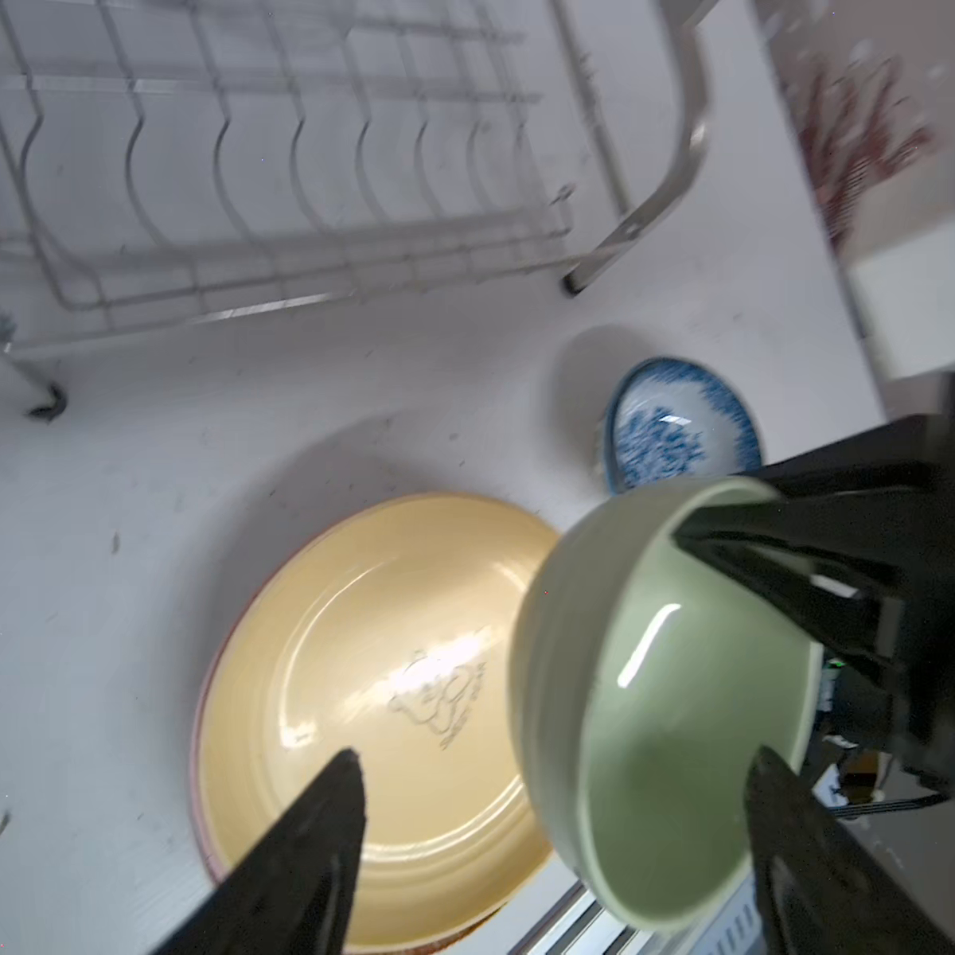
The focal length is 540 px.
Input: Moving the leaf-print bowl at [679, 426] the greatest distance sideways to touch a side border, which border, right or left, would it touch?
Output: left
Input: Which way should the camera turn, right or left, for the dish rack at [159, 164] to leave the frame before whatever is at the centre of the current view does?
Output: right
